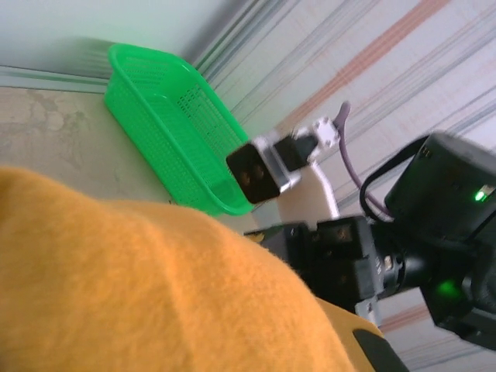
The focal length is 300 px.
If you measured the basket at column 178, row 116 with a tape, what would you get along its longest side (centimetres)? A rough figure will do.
37
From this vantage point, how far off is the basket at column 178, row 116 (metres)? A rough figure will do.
0.72
